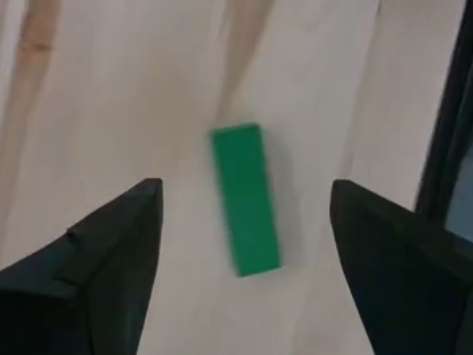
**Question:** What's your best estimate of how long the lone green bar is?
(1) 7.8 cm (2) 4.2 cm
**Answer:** 1

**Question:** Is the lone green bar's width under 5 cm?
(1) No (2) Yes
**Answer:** 2

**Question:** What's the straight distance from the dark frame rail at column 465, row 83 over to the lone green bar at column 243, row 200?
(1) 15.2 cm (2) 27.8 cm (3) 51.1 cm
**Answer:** 1

